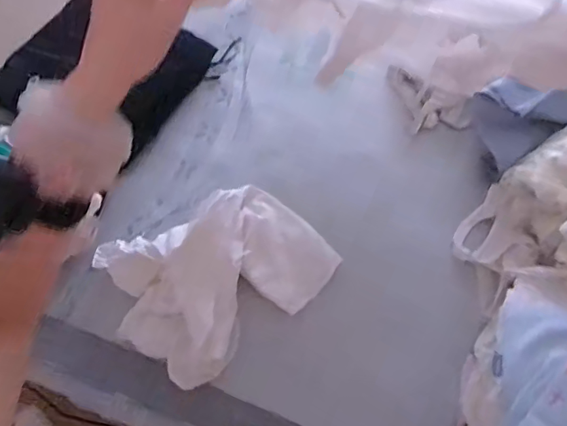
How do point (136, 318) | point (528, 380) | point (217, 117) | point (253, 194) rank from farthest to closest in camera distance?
point (217, 117)
point (253, 194)
point (136, 318)
point (528, 380)

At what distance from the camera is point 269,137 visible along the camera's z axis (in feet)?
2.81

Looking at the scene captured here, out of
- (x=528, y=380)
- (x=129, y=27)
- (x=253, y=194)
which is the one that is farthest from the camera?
(x=253, y=194)

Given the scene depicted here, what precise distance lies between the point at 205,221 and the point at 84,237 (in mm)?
219

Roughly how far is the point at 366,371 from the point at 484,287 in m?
0.24

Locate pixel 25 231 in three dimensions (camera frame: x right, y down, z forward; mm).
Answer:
(-203, 14, 367)

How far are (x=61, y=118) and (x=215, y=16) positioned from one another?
67.4 centimetres

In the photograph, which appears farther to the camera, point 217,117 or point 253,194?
point 217,117

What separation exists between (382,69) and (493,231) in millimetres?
360

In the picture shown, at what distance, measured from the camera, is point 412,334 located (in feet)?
2.55

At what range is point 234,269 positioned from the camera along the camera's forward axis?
68.6cm

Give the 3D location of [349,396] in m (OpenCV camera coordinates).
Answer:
(0.112, 0.312, 0.794)

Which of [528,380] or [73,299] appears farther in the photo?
[73,299]

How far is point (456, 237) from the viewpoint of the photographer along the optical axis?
2.544 ft

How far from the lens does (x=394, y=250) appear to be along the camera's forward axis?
0.82m

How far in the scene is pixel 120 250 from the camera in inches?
27.47

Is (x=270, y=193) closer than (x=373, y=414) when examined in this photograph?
No

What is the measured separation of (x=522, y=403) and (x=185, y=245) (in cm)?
49.5

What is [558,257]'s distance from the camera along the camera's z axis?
653 mm

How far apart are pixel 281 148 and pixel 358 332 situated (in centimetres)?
35.5

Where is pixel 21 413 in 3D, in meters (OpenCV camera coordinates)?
(-0.552, 0.422, 0.987)

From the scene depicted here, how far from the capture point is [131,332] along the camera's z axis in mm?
705

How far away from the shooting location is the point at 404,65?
2.877ft
